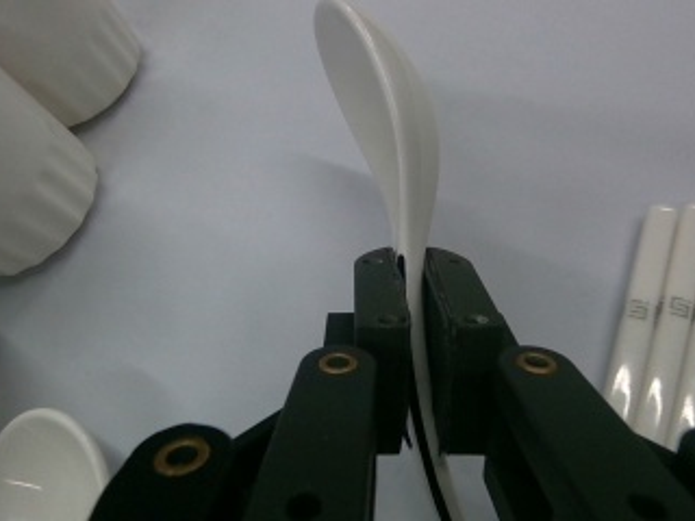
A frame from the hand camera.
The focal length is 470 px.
| more distant of the spot at pixel <468, 335> / the spot at pixel <683, 428> | The spot at pixel <683, 428>. |
| d(the spot at pixel <131, 124>, the spot at pixel <116, 248>) | 6 centimetres. |
| camera proximity the spot at pixel <61, 456> vs the spot at pixel <235, 29> | The spot at pixel <61, 456>. |
